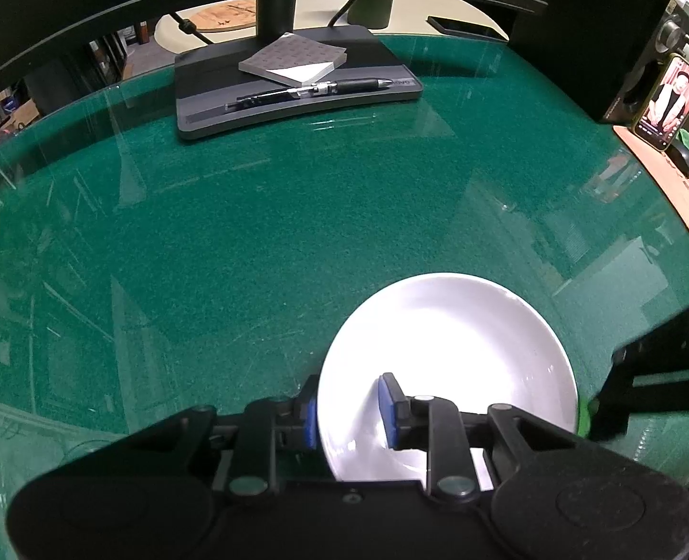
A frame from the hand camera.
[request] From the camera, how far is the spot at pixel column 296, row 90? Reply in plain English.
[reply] The distance from the camera to the spot at pixel column 296, row 90 is 27.4 cm.
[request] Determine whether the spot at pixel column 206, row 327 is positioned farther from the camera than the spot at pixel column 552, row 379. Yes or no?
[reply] Yes
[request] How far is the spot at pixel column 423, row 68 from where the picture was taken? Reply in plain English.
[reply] The scene depth at the spot at pixel column 423, row 68 is 35.4 cm.
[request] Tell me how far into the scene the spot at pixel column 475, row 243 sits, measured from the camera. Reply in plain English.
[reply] Looking through the camera, the spot at pixel column 475, row 243 is about 23.7 cm away.
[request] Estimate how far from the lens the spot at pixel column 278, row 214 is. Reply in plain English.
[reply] The camera sees the spot at pixel column 278, row 214 at a depth of 23.3 cm.
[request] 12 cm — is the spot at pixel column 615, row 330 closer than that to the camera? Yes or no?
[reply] No
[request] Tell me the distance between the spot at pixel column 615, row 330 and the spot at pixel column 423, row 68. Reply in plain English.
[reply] Straight-line distance, the spot at pixel column 615, row 330 to the spot at pixel column 423, row 68: 33.8 cm.
